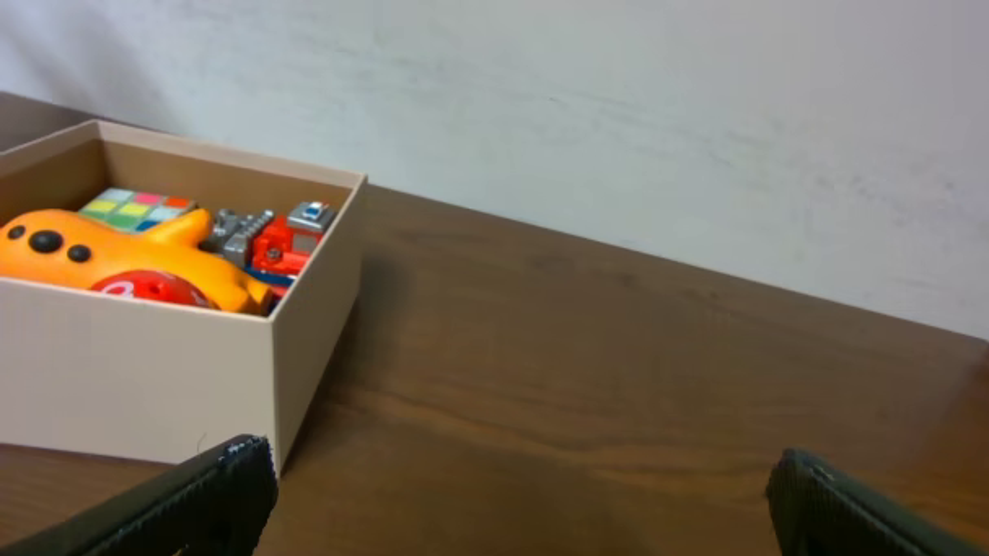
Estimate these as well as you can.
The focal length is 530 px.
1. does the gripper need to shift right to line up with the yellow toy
No.
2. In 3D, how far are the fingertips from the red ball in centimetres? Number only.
22.9
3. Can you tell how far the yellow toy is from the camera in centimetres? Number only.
27.0
